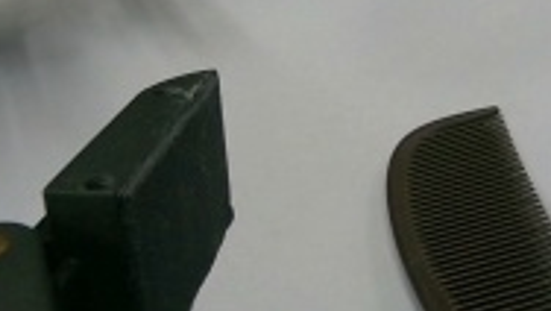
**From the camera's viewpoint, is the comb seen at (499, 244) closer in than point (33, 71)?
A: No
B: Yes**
B

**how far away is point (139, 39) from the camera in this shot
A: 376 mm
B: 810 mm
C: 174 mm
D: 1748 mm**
A

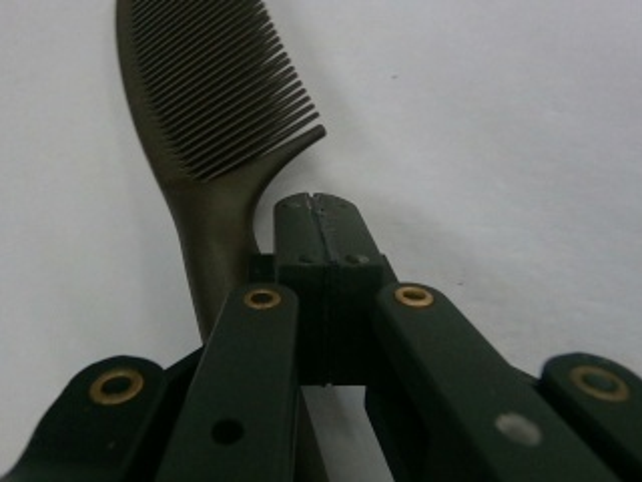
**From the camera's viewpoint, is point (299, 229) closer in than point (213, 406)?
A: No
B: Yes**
A

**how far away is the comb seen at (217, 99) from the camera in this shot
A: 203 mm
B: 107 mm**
B

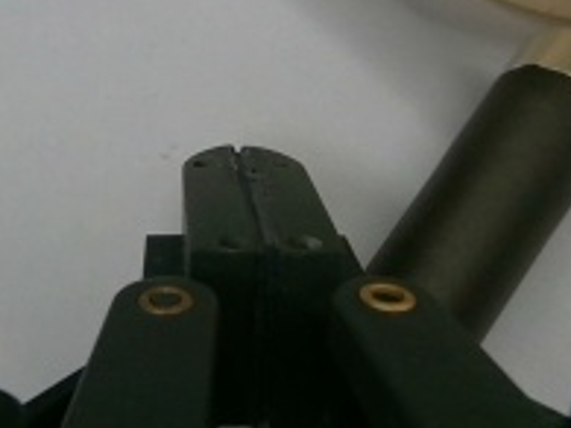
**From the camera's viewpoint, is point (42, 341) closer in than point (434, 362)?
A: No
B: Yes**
A

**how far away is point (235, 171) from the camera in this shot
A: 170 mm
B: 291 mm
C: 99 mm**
C

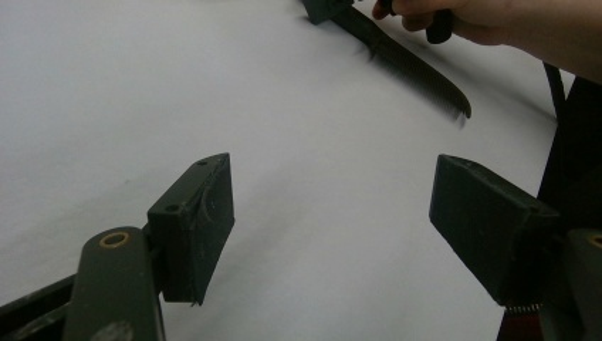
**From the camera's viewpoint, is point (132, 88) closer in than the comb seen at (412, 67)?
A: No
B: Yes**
B

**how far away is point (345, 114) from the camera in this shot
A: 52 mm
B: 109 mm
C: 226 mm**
C

